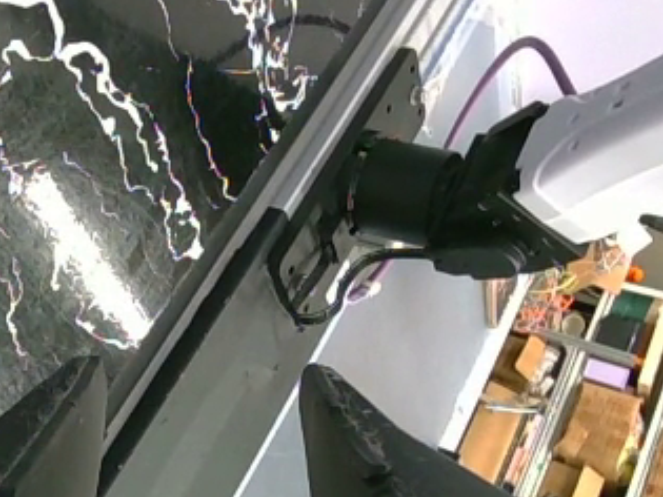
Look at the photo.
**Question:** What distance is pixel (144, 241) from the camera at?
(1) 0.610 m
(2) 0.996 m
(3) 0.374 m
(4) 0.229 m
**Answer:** 3

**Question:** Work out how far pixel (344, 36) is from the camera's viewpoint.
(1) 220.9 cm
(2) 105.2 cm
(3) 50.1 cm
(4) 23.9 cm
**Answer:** 3

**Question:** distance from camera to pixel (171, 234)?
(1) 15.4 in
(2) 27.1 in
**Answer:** 1

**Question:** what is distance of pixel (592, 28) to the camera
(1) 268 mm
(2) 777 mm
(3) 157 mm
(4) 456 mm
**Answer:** 2

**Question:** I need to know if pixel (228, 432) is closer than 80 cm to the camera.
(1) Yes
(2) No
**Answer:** 1

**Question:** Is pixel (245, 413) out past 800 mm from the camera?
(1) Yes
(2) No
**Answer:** 2

